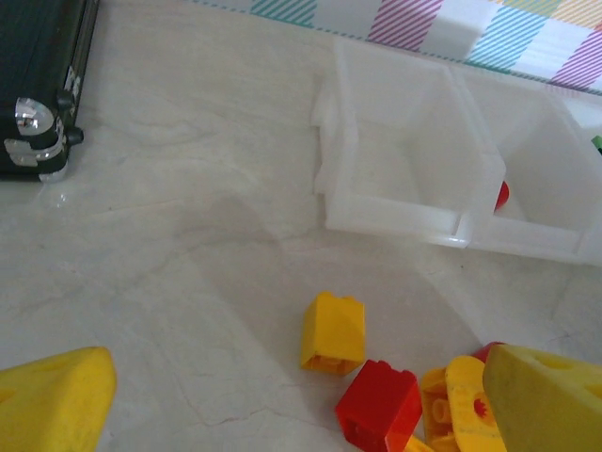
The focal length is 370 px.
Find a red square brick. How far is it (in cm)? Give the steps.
Location: (378, 402)
Endpoints: (346, 390), (414, 426)
Span in the image = √((414 - 346)² + (426 - 390)²) = 77 px
Real span ≈ 4.3 cm
Depth = focal length × real span / span in the image = 370 × 4.3 / 77 = 20.7 cm
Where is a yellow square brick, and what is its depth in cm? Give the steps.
Location: (332, 331)
Endpoints: (330, 373), (338, 297)
Span in the image = √((338 - 330)² + (373 - 297)²) = 76 px
Real span ≈ 4.8 cm
Depth = focal length × real span / span in the image = 370 × 4.8 / 76 = 23.4 cm
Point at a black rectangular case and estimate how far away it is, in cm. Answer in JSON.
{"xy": [38, 85], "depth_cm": 22.9}
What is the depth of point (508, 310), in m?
0.306
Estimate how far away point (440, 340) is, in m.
0.273
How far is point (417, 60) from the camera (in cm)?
34.9
